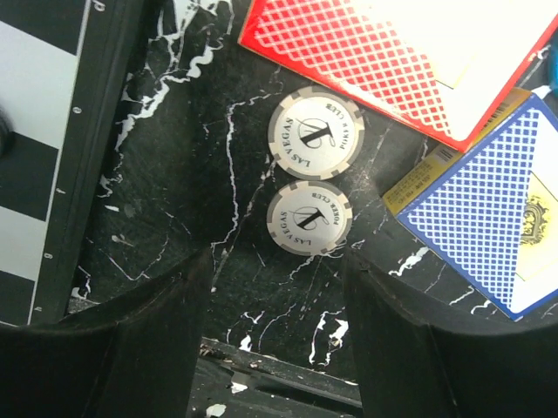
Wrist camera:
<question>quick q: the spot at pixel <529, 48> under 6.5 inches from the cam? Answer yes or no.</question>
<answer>yes</answer>
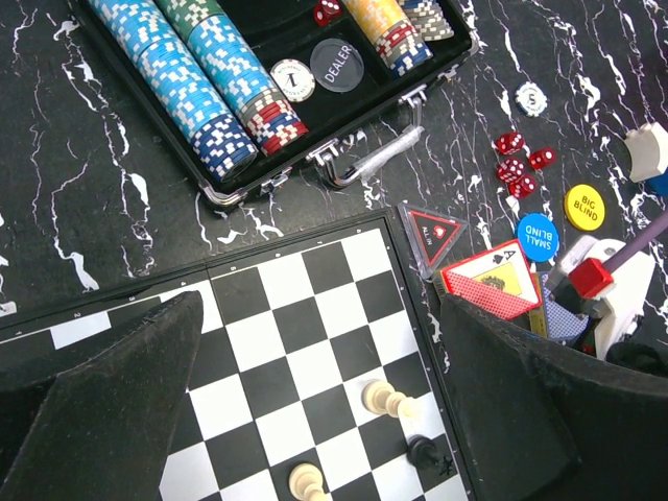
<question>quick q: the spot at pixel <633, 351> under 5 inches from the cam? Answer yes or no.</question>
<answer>no</answer>
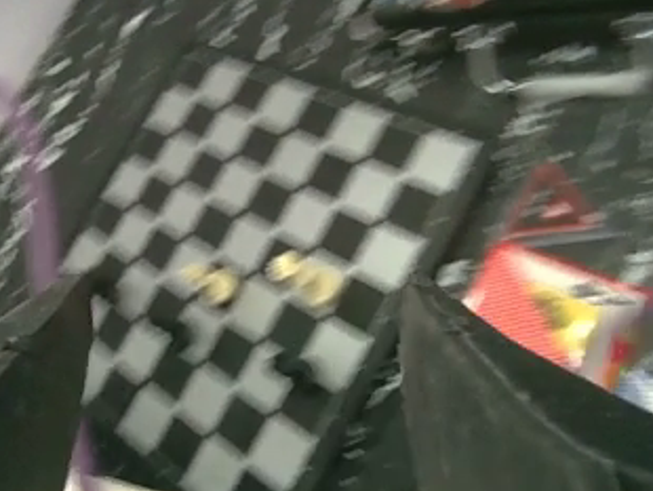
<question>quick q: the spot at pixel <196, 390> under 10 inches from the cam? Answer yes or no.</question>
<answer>no</answer>
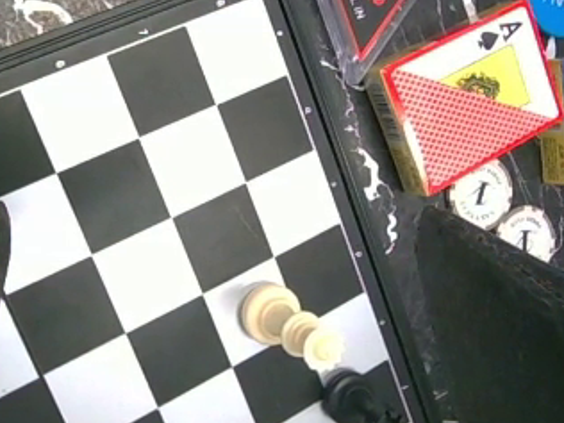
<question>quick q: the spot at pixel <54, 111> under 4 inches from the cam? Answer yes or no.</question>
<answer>no</answer>
